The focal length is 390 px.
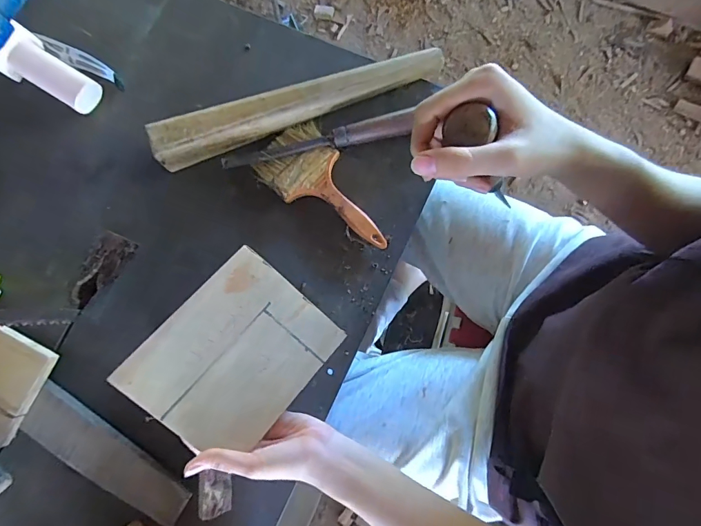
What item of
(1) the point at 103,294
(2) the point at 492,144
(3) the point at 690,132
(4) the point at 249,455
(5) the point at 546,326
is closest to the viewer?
(2) the point at 492,144

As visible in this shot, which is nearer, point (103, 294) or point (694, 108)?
point (103, 294)

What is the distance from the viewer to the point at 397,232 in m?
0.476

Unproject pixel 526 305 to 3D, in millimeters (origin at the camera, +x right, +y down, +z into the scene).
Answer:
(195, 47, 430)

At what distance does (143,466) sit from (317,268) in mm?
282

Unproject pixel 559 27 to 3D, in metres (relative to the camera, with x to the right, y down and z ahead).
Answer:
(0.741, -0.833, 1.364)

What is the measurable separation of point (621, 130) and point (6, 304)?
158.4 centimetres

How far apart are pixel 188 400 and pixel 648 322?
38.9 cm

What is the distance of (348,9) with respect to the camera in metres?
1.455

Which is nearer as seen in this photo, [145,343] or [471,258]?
[145,343]

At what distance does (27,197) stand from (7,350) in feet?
0.613

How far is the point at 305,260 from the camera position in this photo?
47.5 centimetres

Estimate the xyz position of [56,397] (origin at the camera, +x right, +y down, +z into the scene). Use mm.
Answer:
(-328, 151, 444)

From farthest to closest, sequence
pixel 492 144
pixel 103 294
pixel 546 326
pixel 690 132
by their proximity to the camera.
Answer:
pixel 690 132 → pixel 103 294 → pixel 546 326 → pixel 492 144

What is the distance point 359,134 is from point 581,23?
1403mm

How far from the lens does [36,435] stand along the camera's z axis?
17.35 inches

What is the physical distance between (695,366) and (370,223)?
313mm

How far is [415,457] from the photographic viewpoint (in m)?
0.434

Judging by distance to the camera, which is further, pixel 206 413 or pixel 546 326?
pixel 546 326

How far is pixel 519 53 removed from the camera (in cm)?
134.8

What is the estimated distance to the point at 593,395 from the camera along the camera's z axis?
0.973 feet

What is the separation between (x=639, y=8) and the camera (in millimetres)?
1351

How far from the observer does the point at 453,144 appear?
0.789 ft
